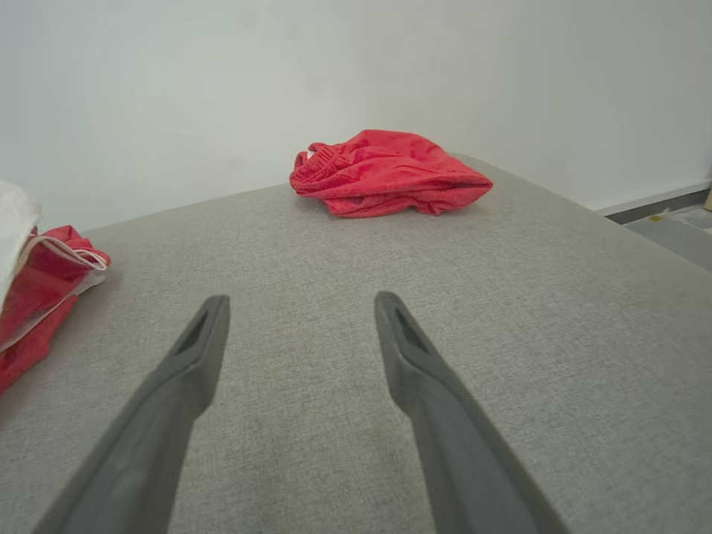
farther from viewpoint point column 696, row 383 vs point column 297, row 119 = point column 297, row 119
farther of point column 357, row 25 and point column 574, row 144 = point column 574, row 144
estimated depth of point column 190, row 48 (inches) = 19.7
